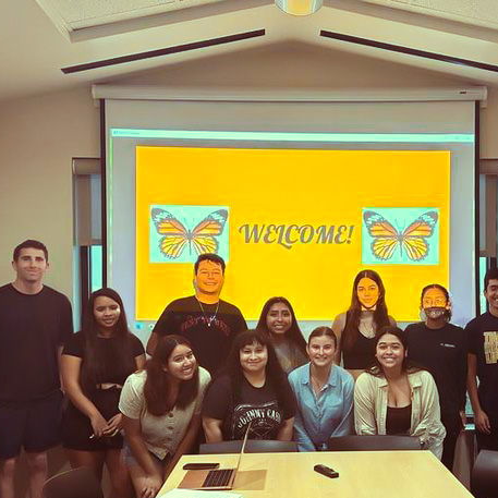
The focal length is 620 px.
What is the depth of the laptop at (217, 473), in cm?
256.6
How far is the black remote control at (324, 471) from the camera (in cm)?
269.1
